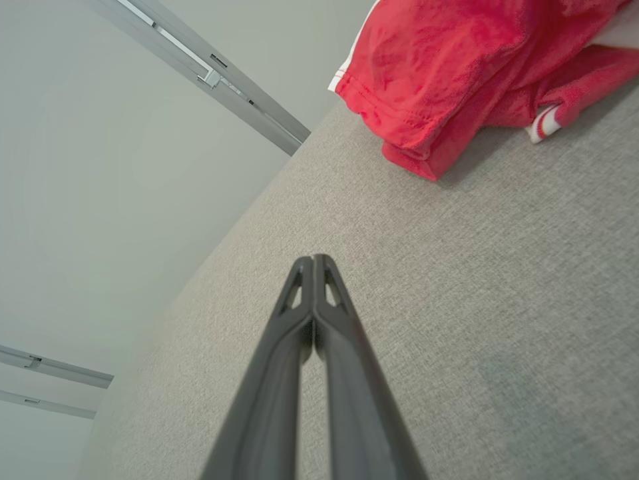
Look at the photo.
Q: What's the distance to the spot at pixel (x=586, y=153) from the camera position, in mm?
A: 148 mm
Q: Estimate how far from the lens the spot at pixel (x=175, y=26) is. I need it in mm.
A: 563 mm
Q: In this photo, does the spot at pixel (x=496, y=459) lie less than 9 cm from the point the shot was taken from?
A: No
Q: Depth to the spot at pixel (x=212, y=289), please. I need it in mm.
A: 391 mm
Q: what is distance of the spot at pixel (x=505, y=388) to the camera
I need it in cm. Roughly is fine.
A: 13 cm
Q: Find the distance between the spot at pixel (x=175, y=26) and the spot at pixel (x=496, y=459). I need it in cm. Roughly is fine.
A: 71 cm
